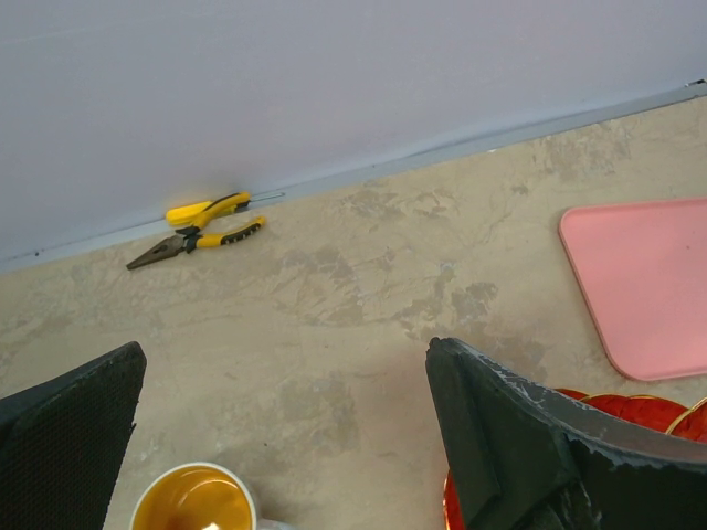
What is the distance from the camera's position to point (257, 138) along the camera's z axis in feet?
1.71

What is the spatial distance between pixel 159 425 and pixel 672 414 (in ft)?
1.44

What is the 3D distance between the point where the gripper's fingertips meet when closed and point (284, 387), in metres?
0.35

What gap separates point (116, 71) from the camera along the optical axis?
39.1 centimetres

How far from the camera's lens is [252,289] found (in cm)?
52.4

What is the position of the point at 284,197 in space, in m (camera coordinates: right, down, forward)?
(-0.087, -0.084, 0.588)

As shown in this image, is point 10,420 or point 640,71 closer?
point 10,420

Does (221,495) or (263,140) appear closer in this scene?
(221,495)

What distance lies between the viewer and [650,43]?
65.4 centimetres

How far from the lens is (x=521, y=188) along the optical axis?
0.64 metres

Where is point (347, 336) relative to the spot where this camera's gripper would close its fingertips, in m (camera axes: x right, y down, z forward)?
(0.011, 0.051, 0.369)

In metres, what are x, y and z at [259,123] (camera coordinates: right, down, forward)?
(-0.102, -0.152, 0.503)

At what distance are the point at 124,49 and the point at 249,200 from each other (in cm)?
23.0

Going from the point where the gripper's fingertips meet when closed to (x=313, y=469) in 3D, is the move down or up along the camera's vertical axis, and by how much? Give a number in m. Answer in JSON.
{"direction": "down", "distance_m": 0.171}

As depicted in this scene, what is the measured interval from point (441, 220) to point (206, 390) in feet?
1.12

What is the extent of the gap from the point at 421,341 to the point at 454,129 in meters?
0.30

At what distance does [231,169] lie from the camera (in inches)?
21.44

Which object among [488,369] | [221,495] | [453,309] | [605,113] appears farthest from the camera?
[605,113]

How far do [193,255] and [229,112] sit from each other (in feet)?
0.54

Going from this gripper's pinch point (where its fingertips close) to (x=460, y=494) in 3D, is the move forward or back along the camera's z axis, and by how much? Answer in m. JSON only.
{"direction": "back", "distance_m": 0.023}

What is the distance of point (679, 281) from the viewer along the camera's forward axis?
60.1 centimetres

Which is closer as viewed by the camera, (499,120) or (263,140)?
(263,140)

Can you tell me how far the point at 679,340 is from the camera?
22.25 inches

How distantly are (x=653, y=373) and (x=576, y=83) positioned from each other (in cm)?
38.7

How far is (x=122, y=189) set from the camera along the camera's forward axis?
1.647 feet

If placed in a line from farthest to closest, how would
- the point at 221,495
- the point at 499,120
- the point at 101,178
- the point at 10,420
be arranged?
the point at 499,120 → the point at 101,178 → the point at 221,495 → the point at 10,420

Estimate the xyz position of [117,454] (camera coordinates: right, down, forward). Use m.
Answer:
(-0.062, 0.050, 0.119)
